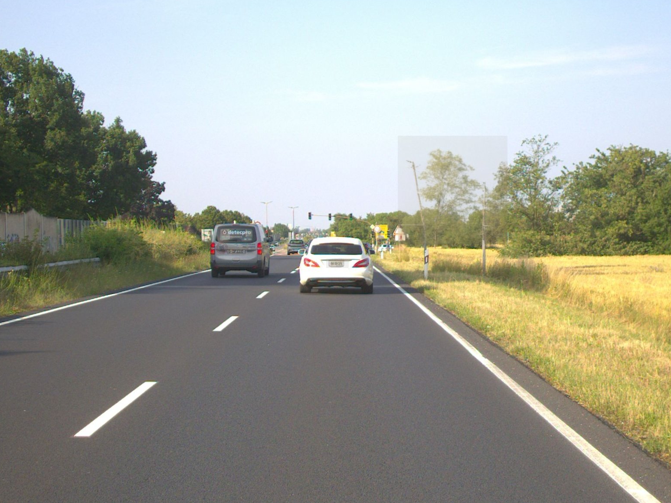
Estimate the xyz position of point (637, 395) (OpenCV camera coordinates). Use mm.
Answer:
(2741, 1296, 13464)

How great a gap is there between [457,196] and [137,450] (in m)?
51.3

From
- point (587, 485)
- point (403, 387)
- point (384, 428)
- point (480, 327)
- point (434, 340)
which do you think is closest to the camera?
point (587, 485)

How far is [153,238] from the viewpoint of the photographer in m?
56.6

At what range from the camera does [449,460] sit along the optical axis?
10125 millimetres

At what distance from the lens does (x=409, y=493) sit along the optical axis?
878cm

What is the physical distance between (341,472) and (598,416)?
3.84 meters

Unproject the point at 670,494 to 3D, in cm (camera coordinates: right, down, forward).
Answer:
(198, 143, 877)

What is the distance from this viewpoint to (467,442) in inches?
429

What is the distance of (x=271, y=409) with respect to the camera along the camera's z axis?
12.9 meters

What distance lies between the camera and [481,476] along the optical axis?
30.9 feet

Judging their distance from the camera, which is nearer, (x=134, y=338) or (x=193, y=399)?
(x=193, y=399)

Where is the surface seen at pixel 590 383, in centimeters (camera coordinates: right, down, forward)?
(248, 127, 1439)

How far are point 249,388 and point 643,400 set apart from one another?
159 inches

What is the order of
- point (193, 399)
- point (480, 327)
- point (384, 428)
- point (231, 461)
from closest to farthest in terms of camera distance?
1. point (231, 461)
2. point (384, 428)
3. point (193, 399)
4. point (480, 327)

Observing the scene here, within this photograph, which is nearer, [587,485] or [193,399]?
[587,485]

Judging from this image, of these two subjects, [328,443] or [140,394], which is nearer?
[328,443]

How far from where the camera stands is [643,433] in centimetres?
1154

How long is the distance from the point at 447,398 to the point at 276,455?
3818mm

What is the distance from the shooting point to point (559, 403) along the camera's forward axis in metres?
13.4

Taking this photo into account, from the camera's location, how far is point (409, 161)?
6120 cm

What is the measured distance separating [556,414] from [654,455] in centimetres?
214

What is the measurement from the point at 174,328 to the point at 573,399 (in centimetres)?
1098
